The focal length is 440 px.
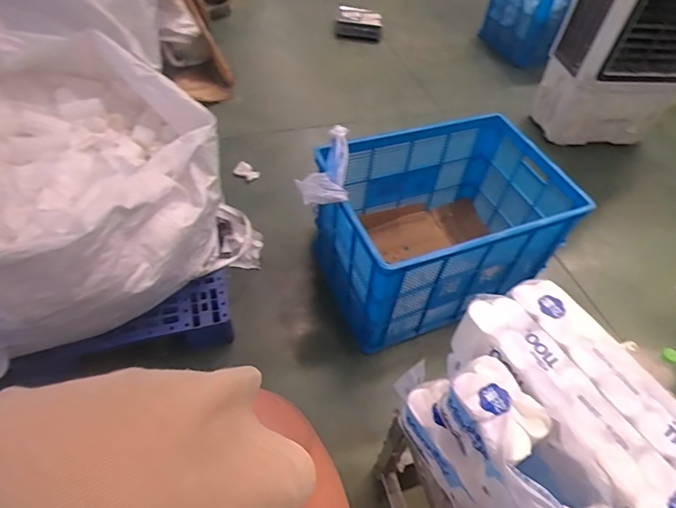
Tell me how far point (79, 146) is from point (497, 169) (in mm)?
1492

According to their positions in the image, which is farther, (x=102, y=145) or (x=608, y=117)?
(x=608, y=117)

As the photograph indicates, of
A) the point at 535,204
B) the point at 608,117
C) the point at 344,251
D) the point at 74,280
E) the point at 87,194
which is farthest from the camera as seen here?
the point at 608,117

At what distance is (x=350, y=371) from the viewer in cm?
148.5

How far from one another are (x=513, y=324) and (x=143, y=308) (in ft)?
3.450

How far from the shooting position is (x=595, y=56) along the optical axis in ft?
6.750

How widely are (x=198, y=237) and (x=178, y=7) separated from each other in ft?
5.842

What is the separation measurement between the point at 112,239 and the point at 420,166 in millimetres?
1126

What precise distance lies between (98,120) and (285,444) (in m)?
1.608

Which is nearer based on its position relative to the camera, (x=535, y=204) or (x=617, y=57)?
(x=535, y=204)

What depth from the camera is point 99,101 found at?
1518mm

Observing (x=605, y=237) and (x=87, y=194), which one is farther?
(x=605, y=237)

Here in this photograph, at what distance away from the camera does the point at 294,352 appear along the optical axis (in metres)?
1.522

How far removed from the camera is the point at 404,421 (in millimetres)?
866

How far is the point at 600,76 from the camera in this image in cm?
208.0

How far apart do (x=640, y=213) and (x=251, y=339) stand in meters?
2.015

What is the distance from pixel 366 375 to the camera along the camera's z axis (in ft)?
4.813

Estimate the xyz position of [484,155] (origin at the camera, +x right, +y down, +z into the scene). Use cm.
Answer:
(61.7, -41.2, 180.7)

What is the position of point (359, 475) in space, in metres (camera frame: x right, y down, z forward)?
(0.063, 0.638, 1.256)

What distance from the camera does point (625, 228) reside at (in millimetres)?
2082

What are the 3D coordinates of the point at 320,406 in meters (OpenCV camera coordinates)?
(-0.053, 0.489, 1.404)

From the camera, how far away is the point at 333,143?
4.722 ft

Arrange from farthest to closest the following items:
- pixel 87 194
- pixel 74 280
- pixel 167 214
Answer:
pixel 167 214 > pixel 87 194 > pixel 74 280
